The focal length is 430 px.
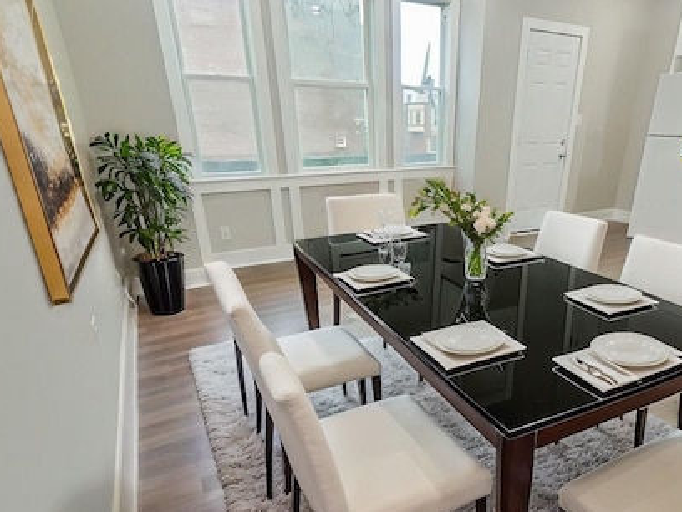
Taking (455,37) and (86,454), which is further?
(455,37)

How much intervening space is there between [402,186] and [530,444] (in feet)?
12.5

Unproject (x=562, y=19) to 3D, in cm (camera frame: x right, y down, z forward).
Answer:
(233, -244, 439)

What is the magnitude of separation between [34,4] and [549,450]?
294cm

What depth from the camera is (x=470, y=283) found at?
1.60 metres

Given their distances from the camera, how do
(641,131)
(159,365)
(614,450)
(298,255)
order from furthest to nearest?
(641,131) > (159,365) > (298,255) > (614,450)

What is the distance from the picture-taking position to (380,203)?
8.70 ft

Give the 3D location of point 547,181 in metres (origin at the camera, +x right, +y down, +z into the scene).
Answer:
(2.47, -0.87, 4.89)

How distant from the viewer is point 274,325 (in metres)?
2.95

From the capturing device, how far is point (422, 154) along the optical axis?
4.62 metres

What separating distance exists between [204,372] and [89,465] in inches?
44.1

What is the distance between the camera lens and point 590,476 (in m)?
1.00

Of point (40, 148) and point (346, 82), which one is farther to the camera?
point (346, 82)

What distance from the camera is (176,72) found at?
3622mm

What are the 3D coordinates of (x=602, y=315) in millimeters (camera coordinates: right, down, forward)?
(844, 191, 1259)

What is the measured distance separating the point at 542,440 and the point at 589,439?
110 centimetres

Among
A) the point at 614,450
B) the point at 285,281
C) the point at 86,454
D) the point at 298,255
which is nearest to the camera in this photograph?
the point at 86,454

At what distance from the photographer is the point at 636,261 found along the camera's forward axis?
1.61 metres

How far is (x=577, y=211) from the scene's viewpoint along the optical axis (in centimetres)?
516

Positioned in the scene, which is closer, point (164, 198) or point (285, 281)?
point (164, 198)

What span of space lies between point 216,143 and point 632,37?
4763 mm

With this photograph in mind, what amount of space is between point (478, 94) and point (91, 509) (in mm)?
4289

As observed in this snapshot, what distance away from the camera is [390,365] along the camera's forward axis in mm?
2342
